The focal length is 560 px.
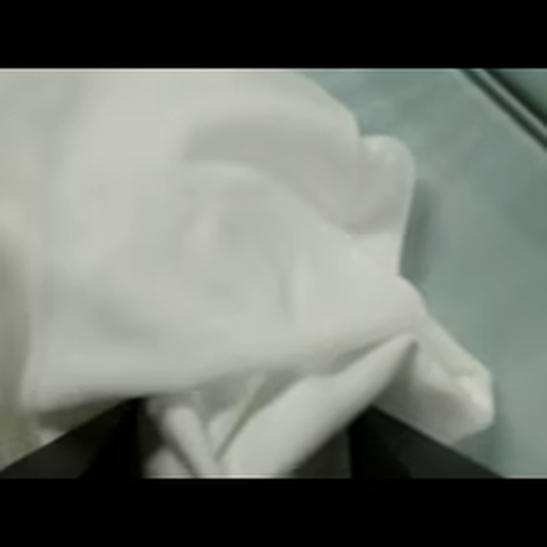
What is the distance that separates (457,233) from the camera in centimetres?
19.5

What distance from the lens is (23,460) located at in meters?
0.137

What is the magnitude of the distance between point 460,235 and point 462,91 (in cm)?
5.0

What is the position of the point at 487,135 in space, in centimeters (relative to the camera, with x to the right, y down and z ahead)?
(8.5, -5.7, 19.1)

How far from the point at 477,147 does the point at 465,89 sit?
0.021m

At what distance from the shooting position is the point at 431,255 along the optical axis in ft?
0.651

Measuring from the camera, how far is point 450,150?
0.642 feet

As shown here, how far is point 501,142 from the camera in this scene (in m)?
0.190

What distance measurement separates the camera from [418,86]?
0.199 metres

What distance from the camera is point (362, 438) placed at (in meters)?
0.177

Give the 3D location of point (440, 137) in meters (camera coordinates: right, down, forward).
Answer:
(0.071, -0.058, 0.197)

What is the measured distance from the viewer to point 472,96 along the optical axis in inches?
7.60

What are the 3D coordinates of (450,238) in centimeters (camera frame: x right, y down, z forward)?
(7.5, -2.3, 19.6)

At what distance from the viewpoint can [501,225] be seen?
0.190 m
